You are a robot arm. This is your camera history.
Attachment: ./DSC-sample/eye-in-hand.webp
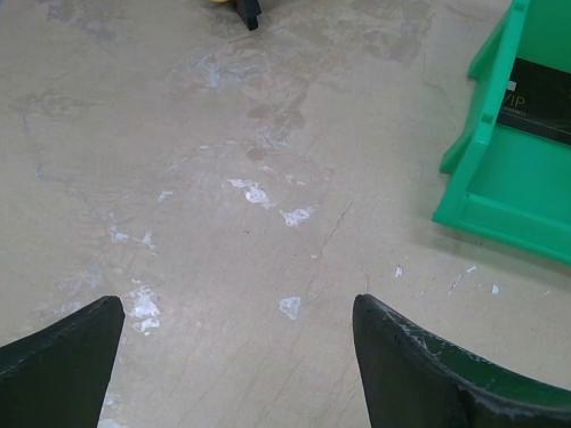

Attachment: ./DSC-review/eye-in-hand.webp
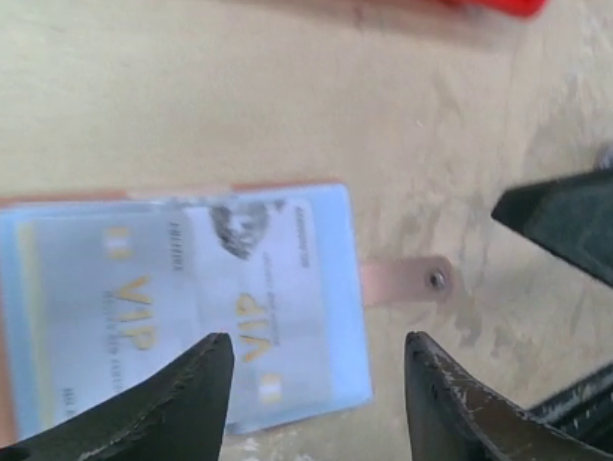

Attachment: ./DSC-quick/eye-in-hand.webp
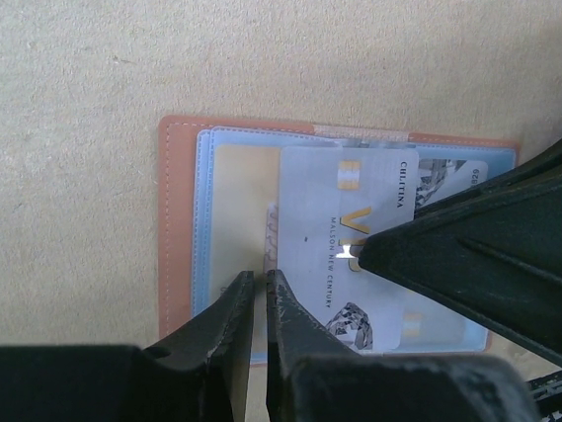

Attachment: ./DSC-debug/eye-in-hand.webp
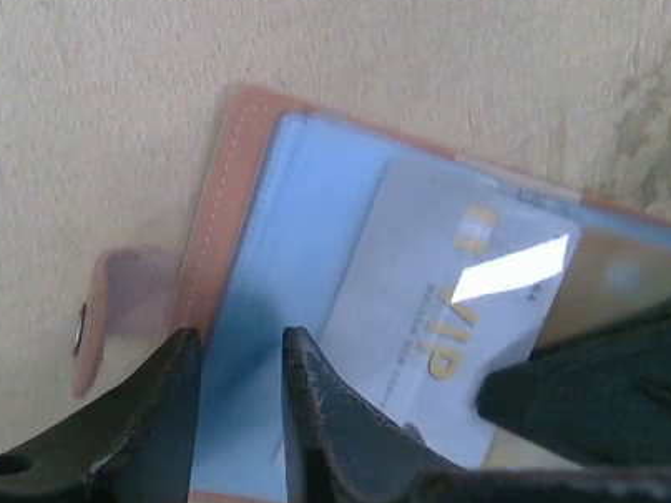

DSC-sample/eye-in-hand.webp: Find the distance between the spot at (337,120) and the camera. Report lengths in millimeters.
374 mm.

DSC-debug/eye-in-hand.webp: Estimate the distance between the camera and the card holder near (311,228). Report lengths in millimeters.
156 mm.

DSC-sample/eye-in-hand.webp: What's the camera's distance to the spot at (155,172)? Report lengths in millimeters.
359 mm.

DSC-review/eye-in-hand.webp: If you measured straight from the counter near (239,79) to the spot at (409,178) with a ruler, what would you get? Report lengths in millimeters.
103 mm.

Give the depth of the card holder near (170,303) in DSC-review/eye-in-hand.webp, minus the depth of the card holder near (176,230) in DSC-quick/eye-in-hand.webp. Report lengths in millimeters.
69 mm.

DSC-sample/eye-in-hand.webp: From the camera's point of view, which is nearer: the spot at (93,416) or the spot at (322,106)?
The spot at (93,416).

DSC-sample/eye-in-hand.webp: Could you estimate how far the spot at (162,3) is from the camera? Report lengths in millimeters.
410 mm.

